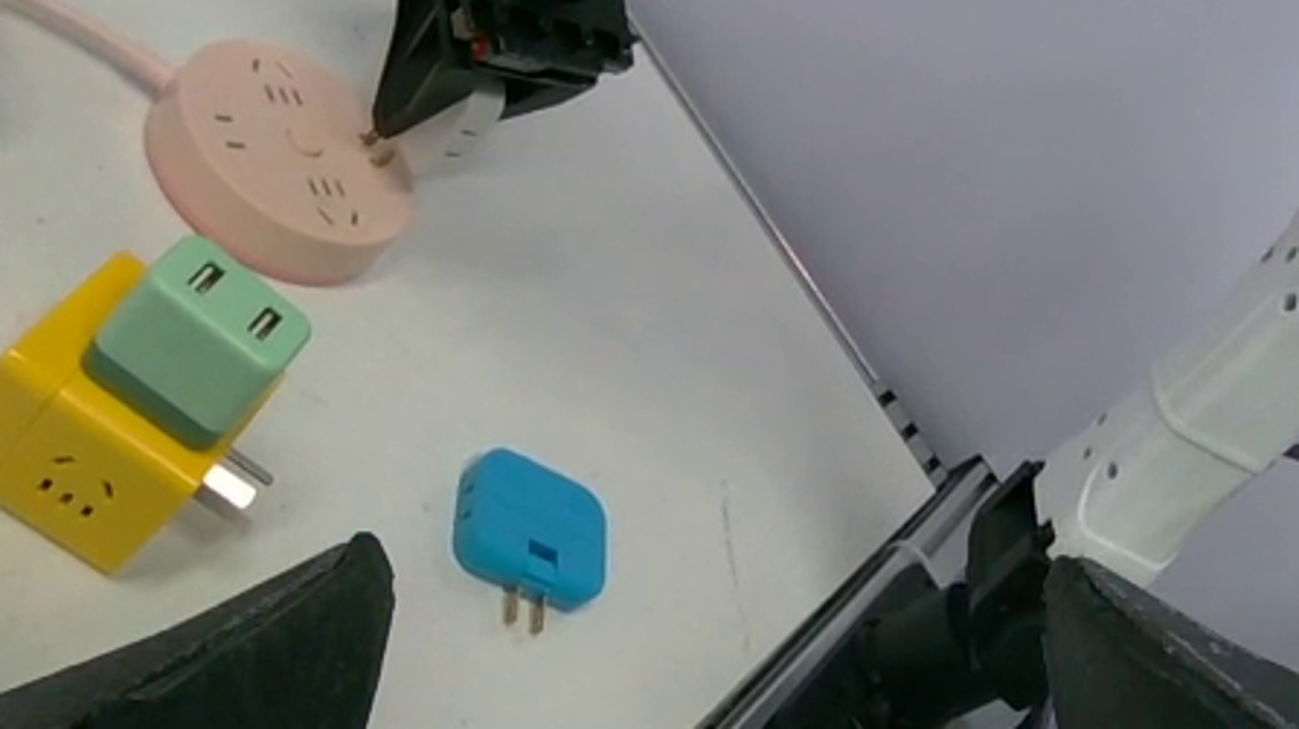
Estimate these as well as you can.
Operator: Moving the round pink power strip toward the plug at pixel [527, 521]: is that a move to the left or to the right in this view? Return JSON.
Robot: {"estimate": "right"}
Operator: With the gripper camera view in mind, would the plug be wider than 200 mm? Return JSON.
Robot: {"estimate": false}
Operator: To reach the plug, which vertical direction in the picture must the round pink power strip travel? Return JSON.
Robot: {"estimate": "down"}
